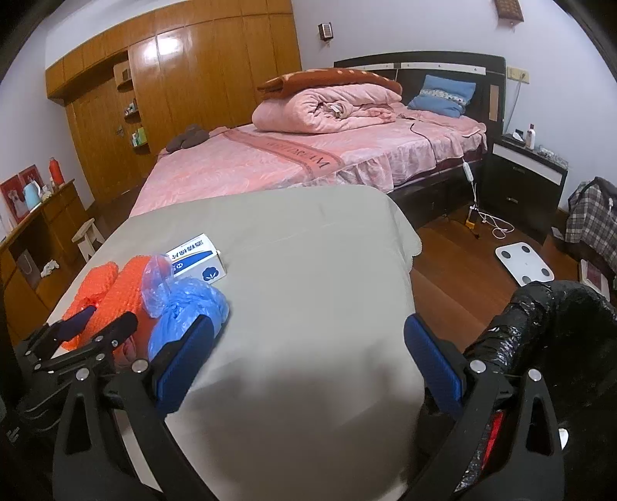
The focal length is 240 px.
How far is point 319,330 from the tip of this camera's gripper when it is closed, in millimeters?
59

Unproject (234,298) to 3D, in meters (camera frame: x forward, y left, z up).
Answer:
(0.219, 0.073, -0.044)

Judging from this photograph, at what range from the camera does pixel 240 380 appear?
0.153 meters

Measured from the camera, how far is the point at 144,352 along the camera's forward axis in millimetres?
172

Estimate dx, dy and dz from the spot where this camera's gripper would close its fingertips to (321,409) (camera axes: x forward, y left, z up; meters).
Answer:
(0.002, -0.007, -0.067)

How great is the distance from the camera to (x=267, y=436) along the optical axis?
0.388 ft

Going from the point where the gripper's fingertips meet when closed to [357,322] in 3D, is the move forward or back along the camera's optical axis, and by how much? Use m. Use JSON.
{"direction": "forward", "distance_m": 0.054}

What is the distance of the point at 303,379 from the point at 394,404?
66 millimetres

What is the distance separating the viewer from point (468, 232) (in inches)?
39.73

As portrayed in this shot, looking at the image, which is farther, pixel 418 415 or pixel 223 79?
pixel 223 79

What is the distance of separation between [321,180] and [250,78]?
281.8 centimetres

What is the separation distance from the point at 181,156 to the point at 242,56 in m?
2.207

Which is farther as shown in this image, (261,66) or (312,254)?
(261,66)

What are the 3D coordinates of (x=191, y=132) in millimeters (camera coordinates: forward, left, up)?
(1510, 928, 942)

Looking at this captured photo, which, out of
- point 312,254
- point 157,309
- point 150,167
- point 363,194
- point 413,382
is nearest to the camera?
point 413,382

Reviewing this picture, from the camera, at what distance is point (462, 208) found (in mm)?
1174

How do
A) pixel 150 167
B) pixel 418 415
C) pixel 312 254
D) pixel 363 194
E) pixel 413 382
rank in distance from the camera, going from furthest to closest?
pixel 150 167 > pixel 363 194 > pixel 312 254 > pixel 413 382 > pixel 418 415

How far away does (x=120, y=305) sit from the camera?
156 millimetres

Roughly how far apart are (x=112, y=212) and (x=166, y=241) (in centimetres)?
297.6

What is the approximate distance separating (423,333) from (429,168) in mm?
1052

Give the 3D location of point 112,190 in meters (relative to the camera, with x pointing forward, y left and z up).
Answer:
(2.545, 2.961, 0.933)

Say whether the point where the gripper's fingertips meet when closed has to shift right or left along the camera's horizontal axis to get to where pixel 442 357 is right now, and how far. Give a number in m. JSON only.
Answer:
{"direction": "right", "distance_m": 0.049}

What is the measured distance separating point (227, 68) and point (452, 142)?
9.273 feet

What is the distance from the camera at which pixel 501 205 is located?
1004 mm

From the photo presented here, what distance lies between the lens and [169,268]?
197mm

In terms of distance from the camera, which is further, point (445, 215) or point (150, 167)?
point (150, 167)

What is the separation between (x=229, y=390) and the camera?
14.6cm
